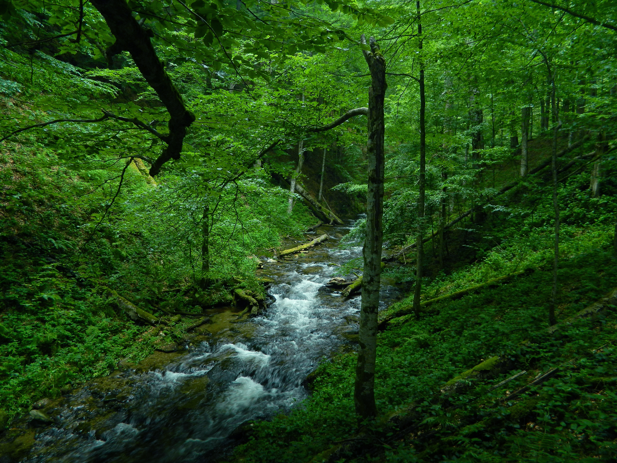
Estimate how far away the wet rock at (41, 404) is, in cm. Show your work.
Edge pixels: (32, 408), (50, 399)
True size: about 38.7 cm
Size in the image = sqrt((50 - 32)^2 + (408 - 399)^2) = 20 px
Focal length: about 290 px
Depth = focal length * true size / size in the image = 290 * 38.7 / 20 = 561.1 cm
